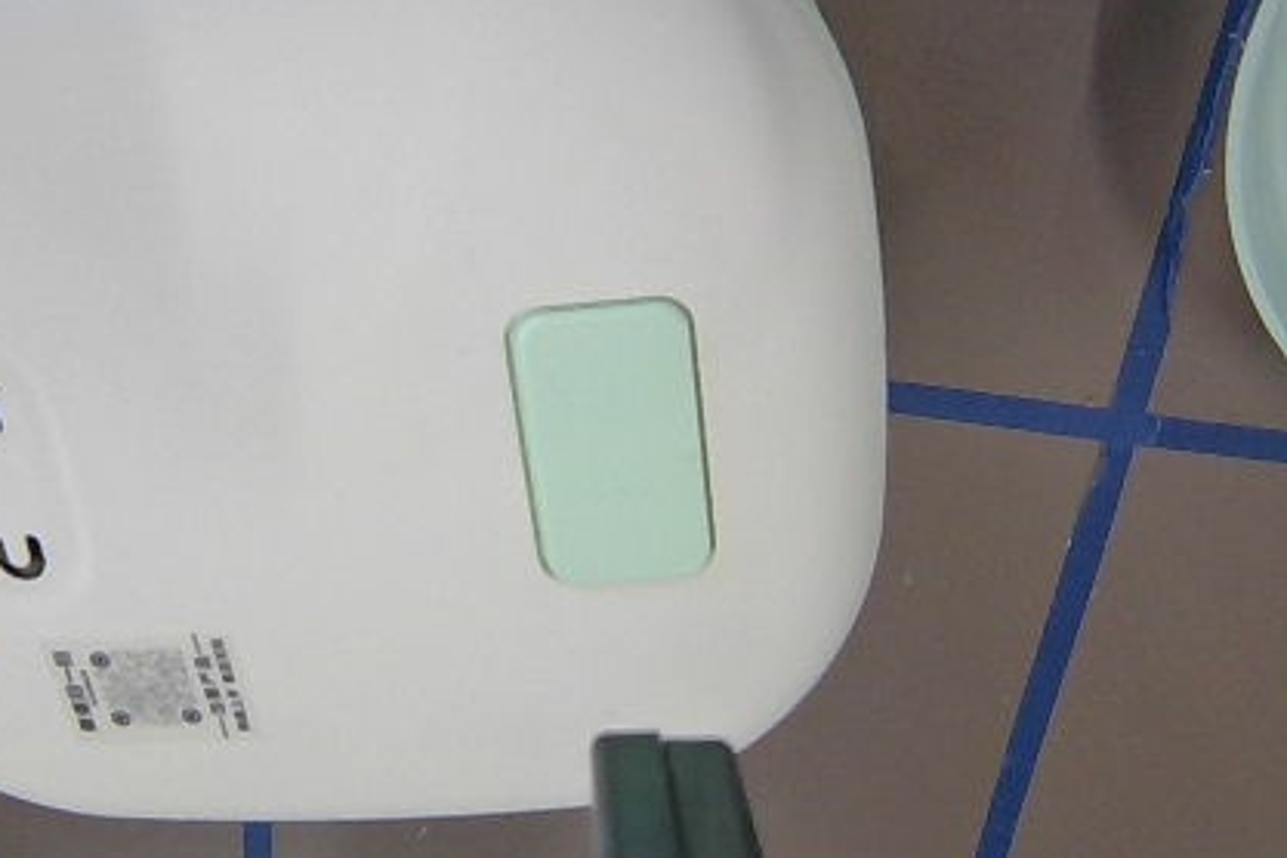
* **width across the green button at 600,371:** 0.025m
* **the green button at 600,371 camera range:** 0.196m
